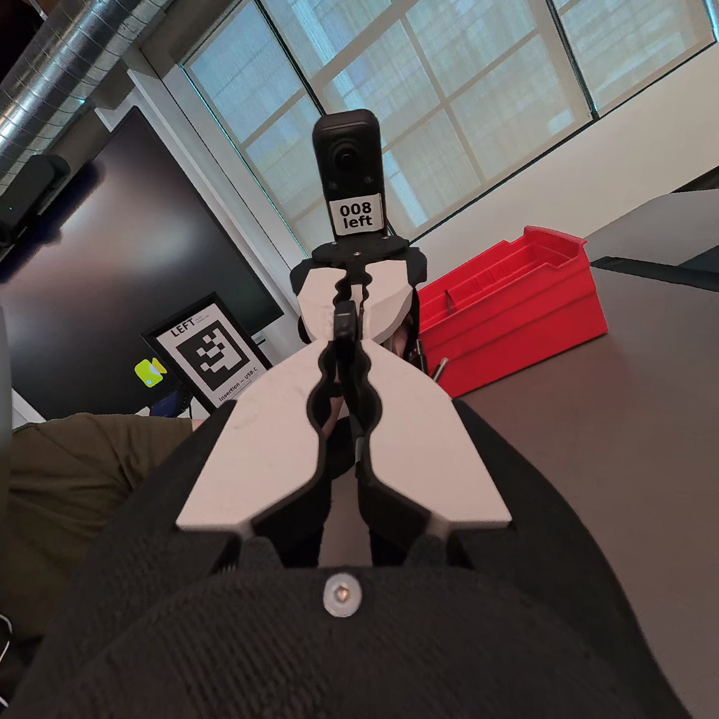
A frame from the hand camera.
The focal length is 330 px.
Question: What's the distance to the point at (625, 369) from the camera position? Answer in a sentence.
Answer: From where the picture was taken, the point at (625, 369) is about 30.2cm away.

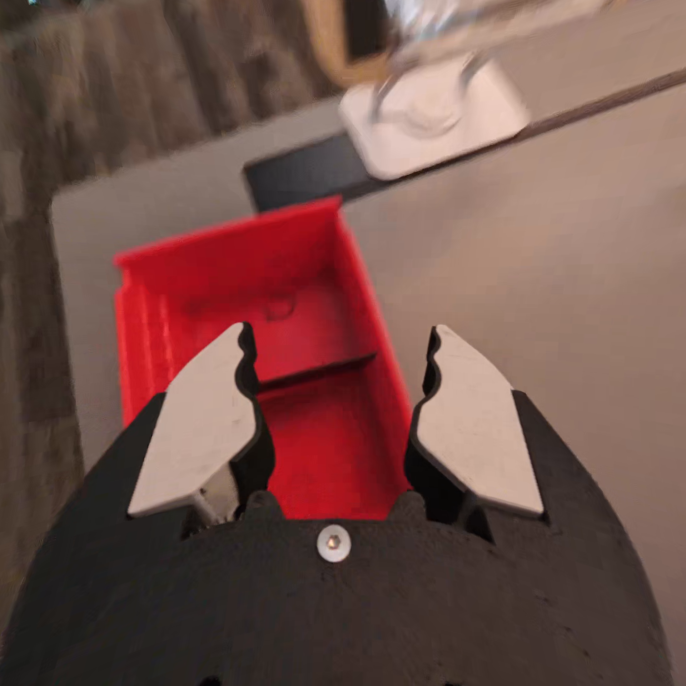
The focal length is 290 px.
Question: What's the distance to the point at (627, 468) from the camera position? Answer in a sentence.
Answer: From where the picture was taken, the point at (627, 468) is about 28.7cm away.

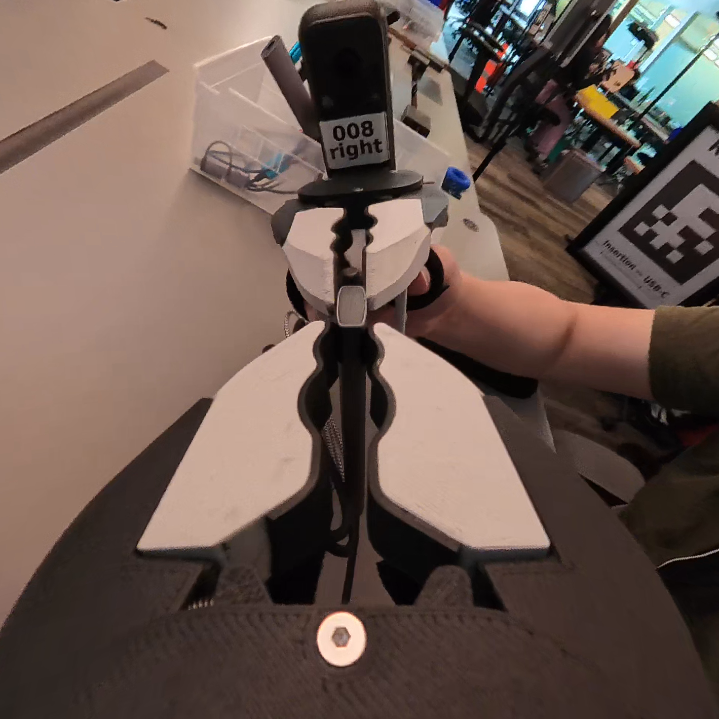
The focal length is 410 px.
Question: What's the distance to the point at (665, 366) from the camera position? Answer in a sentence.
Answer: From where the picture was taken, the point at (665, 366) is about 39.2cm away.

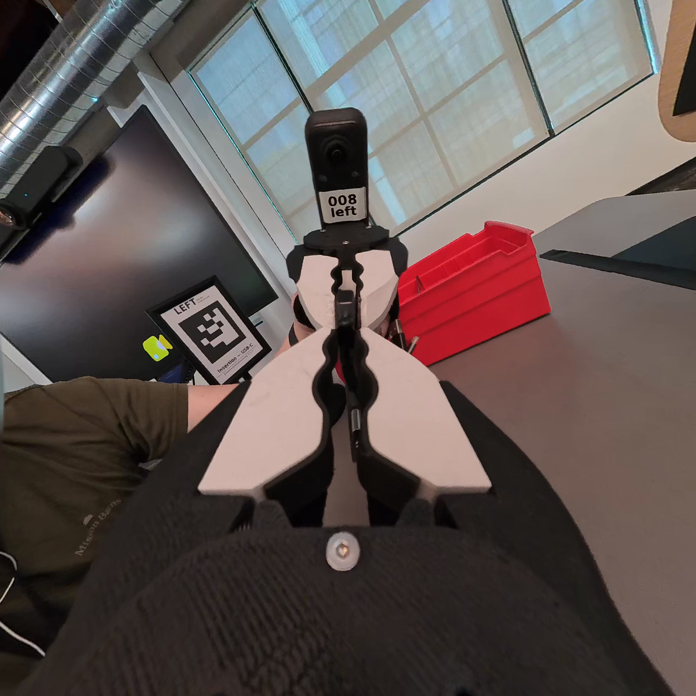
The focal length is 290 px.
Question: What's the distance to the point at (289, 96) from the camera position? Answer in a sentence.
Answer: From where the picture was taken, the point at (289, 96) is about 245.2cm away.

